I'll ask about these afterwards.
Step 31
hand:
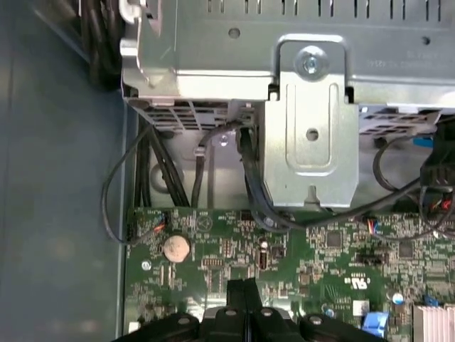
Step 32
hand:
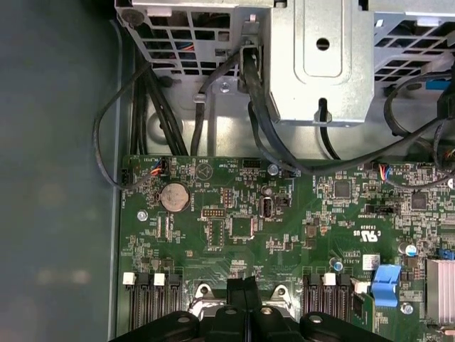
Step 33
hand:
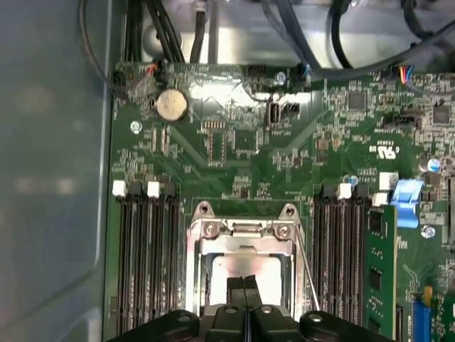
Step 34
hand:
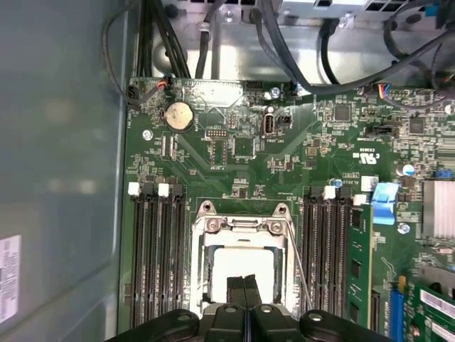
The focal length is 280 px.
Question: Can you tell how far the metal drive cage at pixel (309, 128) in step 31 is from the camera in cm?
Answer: Around 14.2 cm.

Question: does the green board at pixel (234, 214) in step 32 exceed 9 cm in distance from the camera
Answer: Yes.

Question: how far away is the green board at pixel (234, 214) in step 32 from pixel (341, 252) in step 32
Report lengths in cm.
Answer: Around 8.3 cm.

